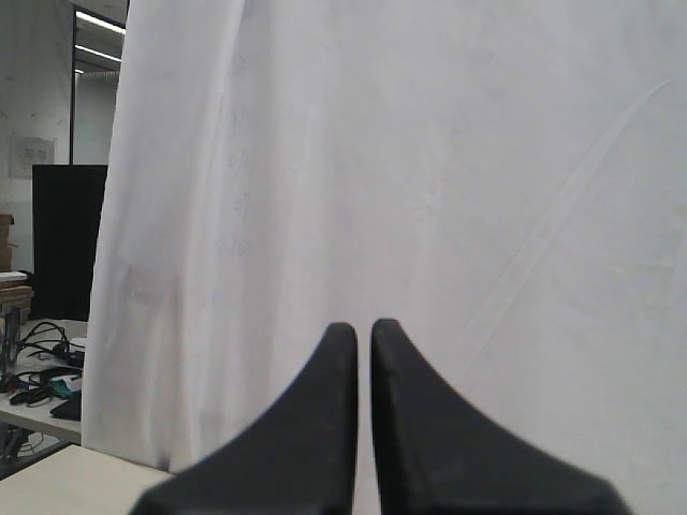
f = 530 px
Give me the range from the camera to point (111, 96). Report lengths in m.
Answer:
I'd say 4.924 metres.
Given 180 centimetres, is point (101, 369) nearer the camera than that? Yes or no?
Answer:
Yes.
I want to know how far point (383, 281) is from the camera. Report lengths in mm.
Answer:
I'd estimate 777 millimetres.
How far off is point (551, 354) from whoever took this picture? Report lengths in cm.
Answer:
Around 71.7 centimetres.
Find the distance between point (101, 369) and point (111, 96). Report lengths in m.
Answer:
Just about 4.596 metres.
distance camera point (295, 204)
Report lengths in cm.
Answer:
About 79.7 centimetres from the camera.
